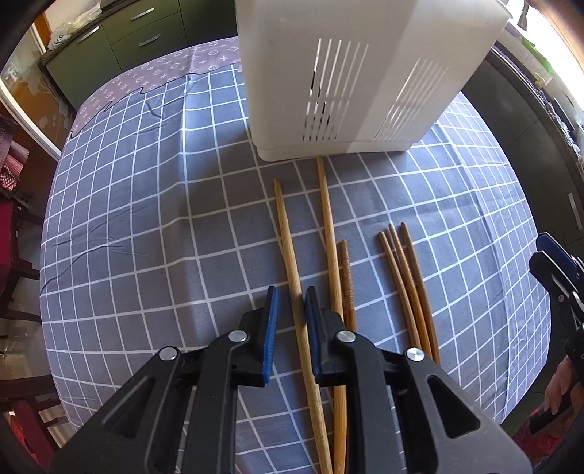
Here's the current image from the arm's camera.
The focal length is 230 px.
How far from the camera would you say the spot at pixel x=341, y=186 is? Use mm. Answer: 152
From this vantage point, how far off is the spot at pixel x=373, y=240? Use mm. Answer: 143
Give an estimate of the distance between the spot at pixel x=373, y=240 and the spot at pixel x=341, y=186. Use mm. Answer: 43
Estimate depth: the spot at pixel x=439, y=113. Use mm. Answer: 114
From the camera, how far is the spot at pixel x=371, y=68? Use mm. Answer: 80
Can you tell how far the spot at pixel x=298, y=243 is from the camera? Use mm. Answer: 139
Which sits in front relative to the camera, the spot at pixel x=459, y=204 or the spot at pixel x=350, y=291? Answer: spot at pixel x=350, y=291
